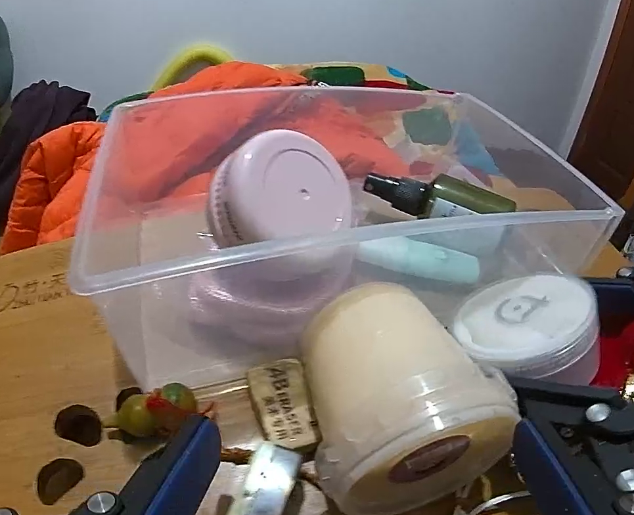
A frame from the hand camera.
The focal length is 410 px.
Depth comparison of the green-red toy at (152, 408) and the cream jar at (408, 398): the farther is the green-red toy.
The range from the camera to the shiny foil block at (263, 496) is 110 millimeters.
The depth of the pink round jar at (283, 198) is 153 millimeters.
